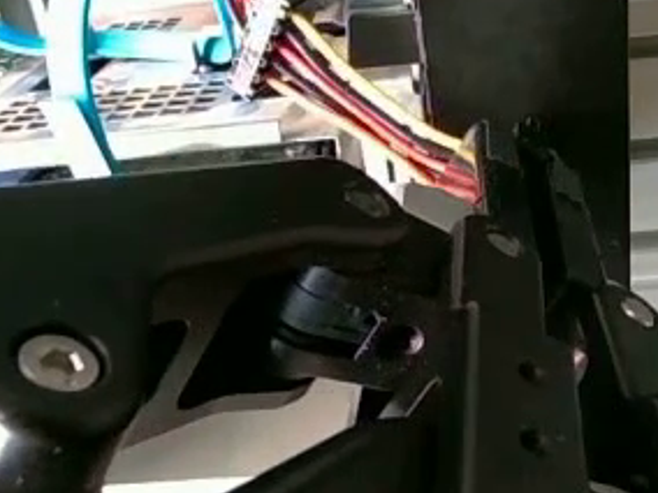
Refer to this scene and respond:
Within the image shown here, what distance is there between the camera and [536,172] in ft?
0.497

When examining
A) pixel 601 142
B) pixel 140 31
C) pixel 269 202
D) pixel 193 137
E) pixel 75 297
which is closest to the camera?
pixel 75 297

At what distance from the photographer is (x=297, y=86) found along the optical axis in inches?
6.49

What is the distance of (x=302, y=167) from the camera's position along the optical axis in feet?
0.391

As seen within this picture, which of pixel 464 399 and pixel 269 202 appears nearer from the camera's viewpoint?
pixel 464 399

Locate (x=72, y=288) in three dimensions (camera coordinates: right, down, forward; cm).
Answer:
(-2.2, 0.4, 8.4)

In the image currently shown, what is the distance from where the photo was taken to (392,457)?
0.283 feet

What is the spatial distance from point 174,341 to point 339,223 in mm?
27

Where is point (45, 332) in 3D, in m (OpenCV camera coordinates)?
(-0.023, 0.007, 0.080)

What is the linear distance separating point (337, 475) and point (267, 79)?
0.324 feet

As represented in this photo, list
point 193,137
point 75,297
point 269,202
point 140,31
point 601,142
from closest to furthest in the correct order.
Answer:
point 75,297
point 269,202
point 601,142
point 193,137
point 140,31

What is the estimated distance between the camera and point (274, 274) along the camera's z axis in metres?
0.110

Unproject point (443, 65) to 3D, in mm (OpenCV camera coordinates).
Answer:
(20, -31, 158)

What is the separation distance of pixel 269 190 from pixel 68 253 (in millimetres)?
30

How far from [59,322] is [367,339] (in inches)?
1.80

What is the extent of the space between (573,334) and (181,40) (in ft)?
0.535

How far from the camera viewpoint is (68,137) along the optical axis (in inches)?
7.15

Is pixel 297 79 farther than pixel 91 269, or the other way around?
pixel 297 79

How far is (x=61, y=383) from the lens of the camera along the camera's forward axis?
0.075m

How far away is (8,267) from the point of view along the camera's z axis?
8.3 centimetres

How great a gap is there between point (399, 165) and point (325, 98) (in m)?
0.018

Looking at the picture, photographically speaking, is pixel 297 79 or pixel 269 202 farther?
pixel 297 79

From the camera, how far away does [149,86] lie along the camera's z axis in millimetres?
239
